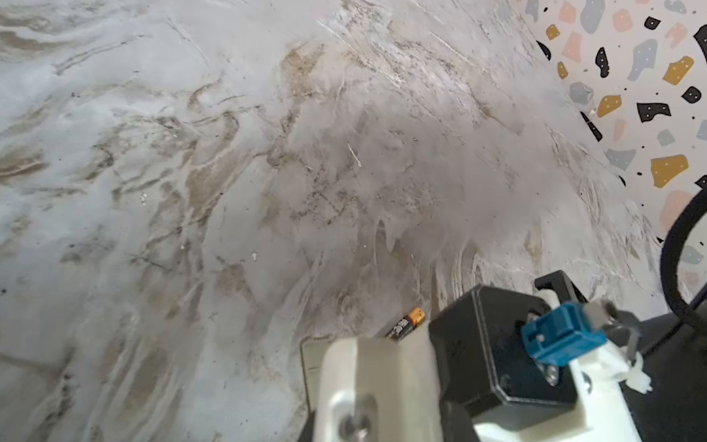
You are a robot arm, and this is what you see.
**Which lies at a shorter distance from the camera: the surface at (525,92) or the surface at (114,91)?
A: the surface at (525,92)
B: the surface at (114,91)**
B: the surface at (114,91)

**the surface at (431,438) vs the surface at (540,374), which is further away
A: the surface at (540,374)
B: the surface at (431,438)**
A: the surface at (540,374)

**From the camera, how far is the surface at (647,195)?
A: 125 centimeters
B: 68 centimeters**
B: 68 centimeters

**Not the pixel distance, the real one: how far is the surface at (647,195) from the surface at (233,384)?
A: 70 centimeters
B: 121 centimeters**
A: 70 centimeters

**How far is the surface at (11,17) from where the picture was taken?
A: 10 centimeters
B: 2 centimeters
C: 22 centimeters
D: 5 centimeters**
C: 22 centimeters

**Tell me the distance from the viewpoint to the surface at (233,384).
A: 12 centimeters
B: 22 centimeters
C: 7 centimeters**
B: 22 centimeters

